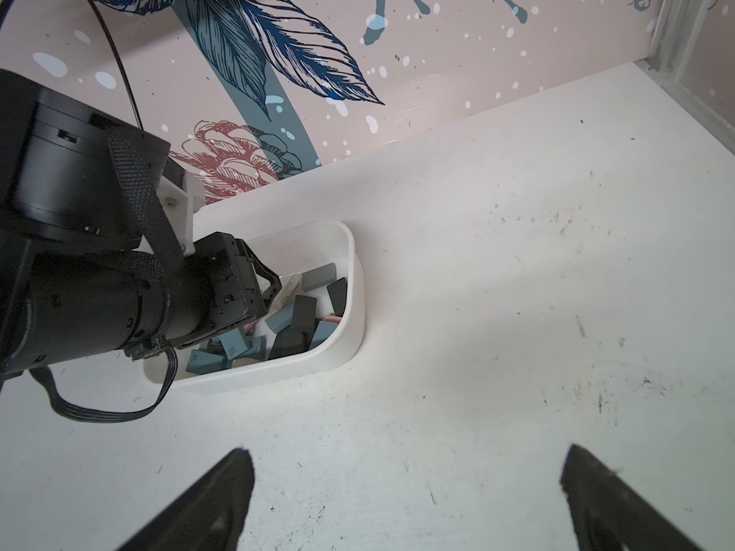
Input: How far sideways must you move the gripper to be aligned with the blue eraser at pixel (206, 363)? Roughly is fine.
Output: left 24 cm
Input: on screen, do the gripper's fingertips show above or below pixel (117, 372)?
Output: below
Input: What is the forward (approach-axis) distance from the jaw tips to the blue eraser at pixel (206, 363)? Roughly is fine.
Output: approximately 23 cm
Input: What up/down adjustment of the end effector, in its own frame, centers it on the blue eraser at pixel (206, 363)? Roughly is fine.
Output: down 16 cm
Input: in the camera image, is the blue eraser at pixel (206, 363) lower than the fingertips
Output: no
